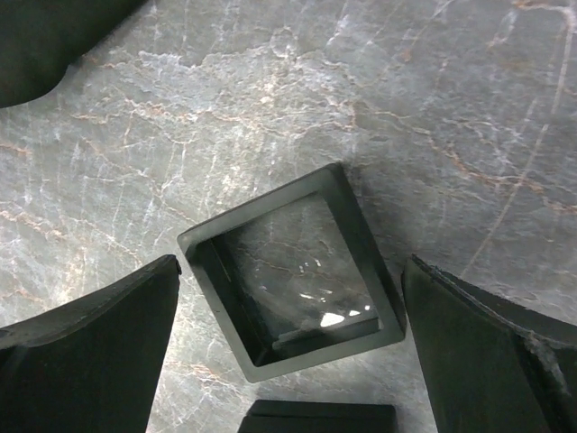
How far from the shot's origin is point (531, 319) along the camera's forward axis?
0.083 meters

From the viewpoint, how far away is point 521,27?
12.3 centimetres

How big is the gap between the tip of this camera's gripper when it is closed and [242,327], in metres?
0.038

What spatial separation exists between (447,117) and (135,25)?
13.2 cm

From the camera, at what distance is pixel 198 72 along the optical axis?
0.161m

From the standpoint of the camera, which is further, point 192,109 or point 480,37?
point 192,109

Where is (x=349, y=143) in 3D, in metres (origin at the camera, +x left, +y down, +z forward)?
(-0.023, -0.028, 0.149)

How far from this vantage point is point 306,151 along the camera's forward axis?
0.155m

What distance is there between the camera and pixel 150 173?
0.590ft

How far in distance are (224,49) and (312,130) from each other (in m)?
0.048

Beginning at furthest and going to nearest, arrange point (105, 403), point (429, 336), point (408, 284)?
1. point (408, 284)
2. point (429, 336)
3. point (105, 403)

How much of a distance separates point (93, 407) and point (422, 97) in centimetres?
13.4

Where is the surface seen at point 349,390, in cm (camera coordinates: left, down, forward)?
(-2.7, 7.8, 17.4)

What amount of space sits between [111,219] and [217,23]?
10.5cm

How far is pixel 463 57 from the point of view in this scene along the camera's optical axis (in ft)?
0.427

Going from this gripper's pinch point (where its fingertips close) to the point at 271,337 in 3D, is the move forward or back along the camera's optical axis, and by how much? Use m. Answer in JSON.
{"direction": "forward", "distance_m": 0.030}

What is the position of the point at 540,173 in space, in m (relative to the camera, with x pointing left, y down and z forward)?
(-0.086, -0.015, 0.131)

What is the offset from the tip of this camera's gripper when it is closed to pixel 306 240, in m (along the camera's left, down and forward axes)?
(-0.007, -0.007, 0.014)

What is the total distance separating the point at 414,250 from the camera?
15.1 centimetres

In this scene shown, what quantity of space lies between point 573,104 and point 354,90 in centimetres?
7.1

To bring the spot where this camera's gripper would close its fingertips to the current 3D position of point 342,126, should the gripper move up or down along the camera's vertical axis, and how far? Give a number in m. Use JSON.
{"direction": "up", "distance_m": 0.051}

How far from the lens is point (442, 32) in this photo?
5.14 inches

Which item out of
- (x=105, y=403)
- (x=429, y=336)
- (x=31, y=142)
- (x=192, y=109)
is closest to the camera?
(x=105, y=403)

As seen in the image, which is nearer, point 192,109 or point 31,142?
point 192,109

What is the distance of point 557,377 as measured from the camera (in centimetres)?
6.1
